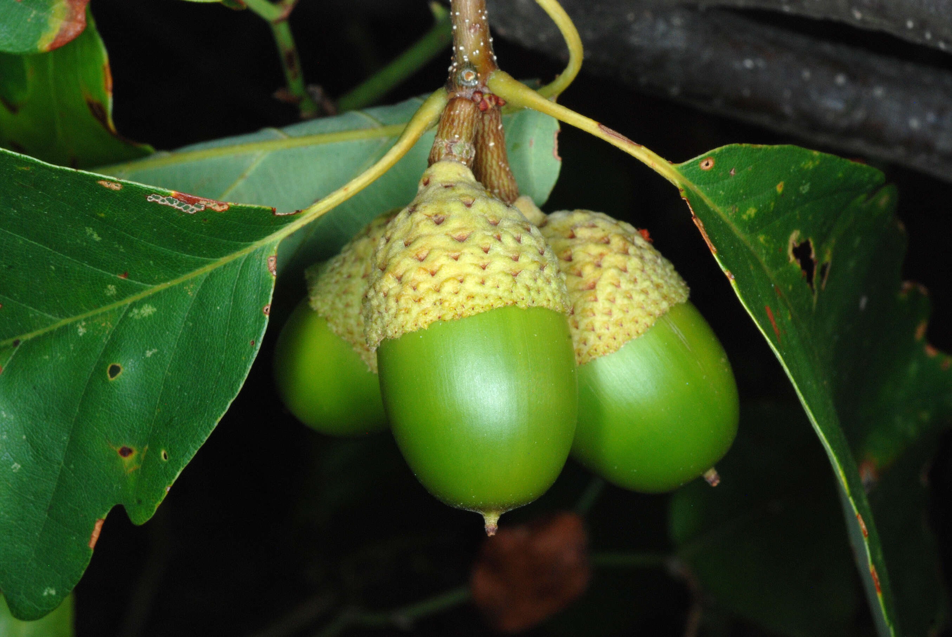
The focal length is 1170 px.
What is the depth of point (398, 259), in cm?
9.5
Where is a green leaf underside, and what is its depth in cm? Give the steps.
Pixel: (328, 166)
Edge pixels: (104, 170), (557, 155)
Size in the image = sqrt((557 - 104)**2 + (170 - 155)**2) = 453 px
Actual size ~ 4.5 cm
Depth = focal length * actual size / size in the image = 1170 * 4.5 / 453 = 11.6 cm
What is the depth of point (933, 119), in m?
0.137
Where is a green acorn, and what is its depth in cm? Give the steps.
Pixel: (472, 347)
Edge pixels: (441, 161), (495, 526)
Size in the image = sqrt((495 - 441)**2 + (526 - 161)**2) = 369 px
Actual size ~ 2.9 cm
Depth = focal length * actual size / size in the image = 1170 * 2.9 / 369 = 9.2 cm
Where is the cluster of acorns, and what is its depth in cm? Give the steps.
Pixel: (508, 348)
Edge pixels: (299, 306), (737, 397)
Size in the image = sqrt((737 - 299)**2 + (397 - 306)**2) = 447 px
Actual size ~ 3.7 cm
Depth = focal length * actual size / size in the image = 1170 * 3.7 / 447 = 9.7 cm
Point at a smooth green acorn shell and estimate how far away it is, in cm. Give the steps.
Pixel: (484, 405)
Edge pixels: (472, 510), (493, 309)
Size in the image = sqrt((493 - 472)**2 + (510 - 309)**2) = 202 px
Actual size ~ 1.6 cm
Depth = focal length * actual size / size in the image = 1170 * 1.6 / 202 = 9.3 cm
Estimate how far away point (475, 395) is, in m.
0.089
